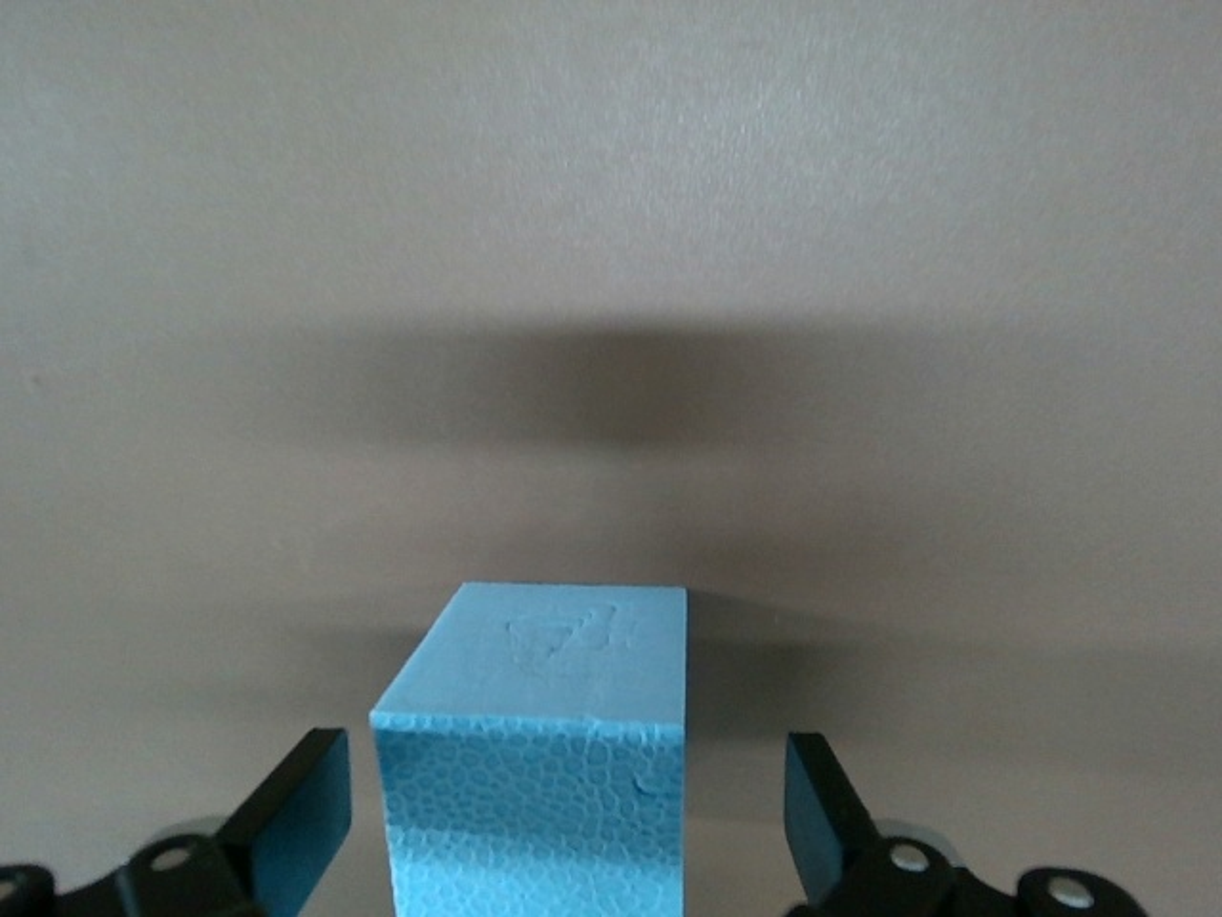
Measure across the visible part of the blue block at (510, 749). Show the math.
Actual size ≈ 5.6 cm
Edges: (377, 749), (682, 749)
Apparent size = 682 - 377 = 305 px
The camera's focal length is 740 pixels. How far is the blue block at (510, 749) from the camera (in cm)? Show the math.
Depth = focal length · actual size / apparent size = 740 · 5.6 / 305 = 13.6 cm
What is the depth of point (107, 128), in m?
0.172
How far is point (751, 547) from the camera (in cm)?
18.9
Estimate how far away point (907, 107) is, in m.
0.156
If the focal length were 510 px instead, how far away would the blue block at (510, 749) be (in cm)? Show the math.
Depth = focal length · actual size / apparent size = 510 · 5.6 / 305 = 9.4 cm
